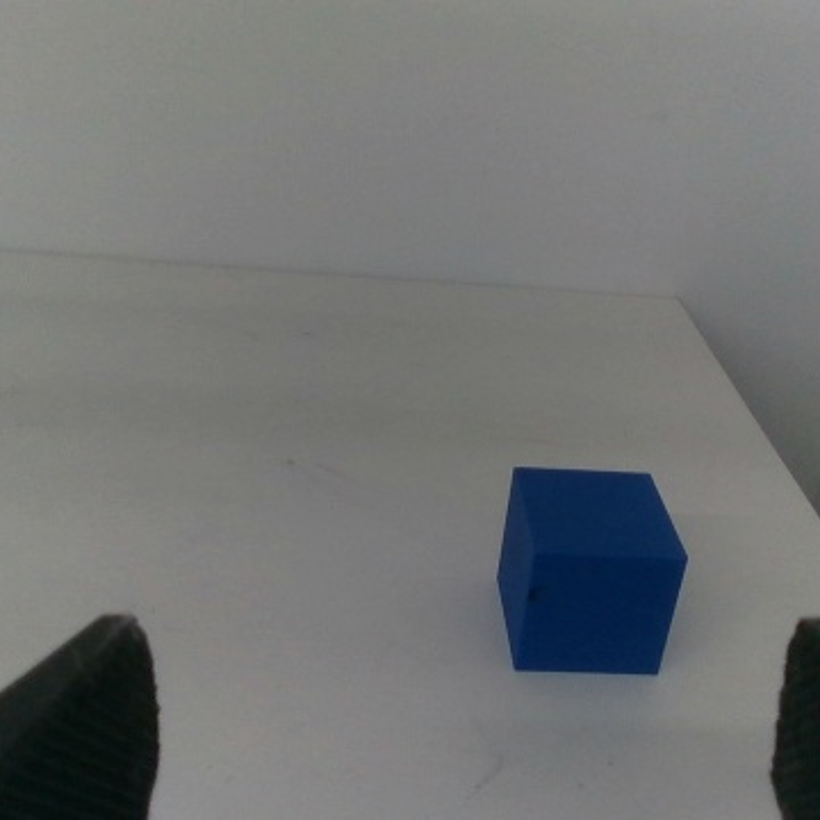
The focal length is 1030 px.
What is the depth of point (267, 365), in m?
0.526
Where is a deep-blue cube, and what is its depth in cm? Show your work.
Pixel: (593, 559)
Edge pixels: (587, 670), (597, 472)
Size in pixels = sqrt((597 - 587)**2 + (670 - 472)**2) = 198 px
Actual size ~ 6.7 cm
Depth = focal length * actual size / size in pixels = 1030 * 6.7 / 198 = 34.9 cm
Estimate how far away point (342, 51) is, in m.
0.573
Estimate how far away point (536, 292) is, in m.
0.648
